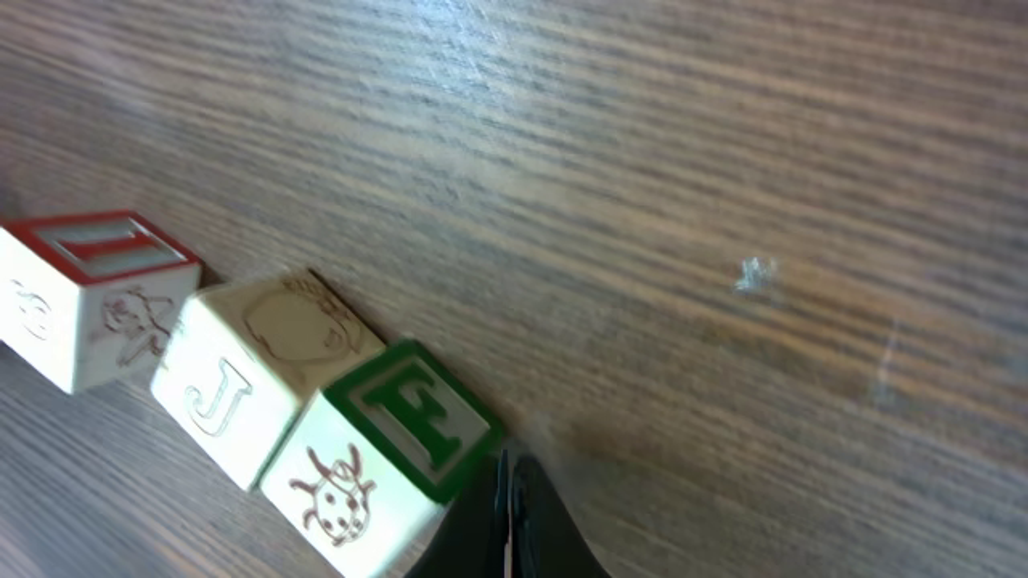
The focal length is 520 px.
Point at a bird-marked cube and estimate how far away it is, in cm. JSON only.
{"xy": [98, 273], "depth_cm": 11.6}
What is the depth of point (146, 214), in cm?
14.1
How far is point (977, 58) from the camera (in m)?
0.072
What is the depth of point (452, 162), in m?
0.104
